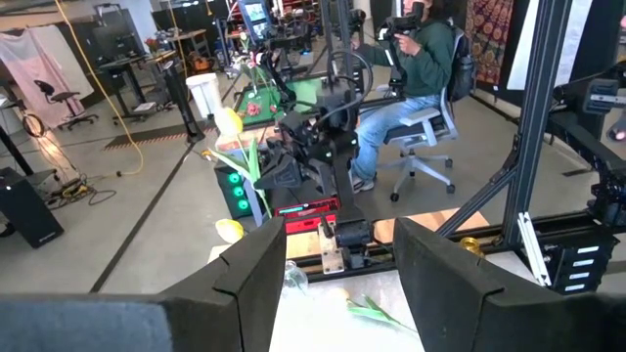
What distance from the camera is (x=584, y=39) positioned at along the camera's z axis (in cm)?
219.7

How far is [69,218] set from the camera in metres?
3.02

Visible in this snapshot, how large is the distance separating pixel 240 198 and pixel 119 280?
0.98m

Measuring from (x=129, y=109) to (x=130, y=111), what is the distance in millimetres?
116

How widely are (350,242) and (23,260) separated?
3113 millimetres

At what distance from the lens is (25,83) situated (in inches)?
196.07

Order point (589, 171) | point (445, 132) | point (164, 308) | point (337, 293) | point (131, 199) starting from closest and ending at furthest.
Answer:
point (164, 308), point (337, 293), point (445, 132), point (589, 171), point (131, 199)

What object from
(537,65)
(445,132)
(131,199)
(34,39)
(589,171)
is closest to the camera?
(537,65)

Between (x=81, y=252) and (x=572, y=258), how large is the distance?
10.124ft

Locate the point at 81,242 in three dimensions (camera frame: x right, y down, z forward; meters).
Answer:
(-1.959, 0.539, 2.632)

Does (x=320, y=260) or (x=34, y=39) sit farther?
(x=34, y=39)

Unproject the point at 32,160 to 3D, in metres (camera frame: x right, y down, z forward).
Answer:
(-3.566, -0.226, 3.958)

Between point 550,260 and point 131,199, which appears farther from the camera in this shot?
point 131,199

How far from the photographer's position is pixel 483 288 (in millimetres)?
61

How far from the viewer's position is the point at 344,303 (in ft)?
2.27

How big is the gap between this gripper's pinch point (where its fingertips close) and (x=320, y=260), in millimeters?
717

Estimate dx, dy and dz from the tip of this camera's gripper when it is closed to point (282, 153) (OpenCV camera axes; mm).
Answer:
(-67, -63, 439)

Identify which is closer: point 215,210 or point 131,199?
point 215,210

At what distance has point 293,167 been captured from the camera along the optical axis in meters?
0.53

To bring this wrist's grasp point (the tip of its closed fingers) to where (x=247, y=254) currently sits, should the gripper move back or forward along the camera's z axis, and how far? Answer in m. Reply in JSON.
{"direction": "back", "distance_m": 0.034}

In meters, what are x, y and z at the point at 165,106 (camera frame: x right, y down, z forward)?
(-2.699, -1.314, 5.701)

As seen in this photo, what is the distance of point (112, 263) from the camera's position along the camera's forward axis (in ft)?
7.67

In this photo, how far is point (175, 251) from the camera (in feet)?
7.68

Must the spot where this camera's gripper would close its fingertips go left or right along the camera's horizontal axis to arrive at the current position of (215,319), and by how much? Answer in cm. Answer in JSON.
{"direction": "left", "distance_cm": 2.5}

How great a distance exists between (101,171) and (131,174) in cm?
54.2

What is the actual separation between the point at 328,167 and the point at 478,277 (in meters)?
0.44

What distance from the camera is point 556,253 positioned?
2.443 ft
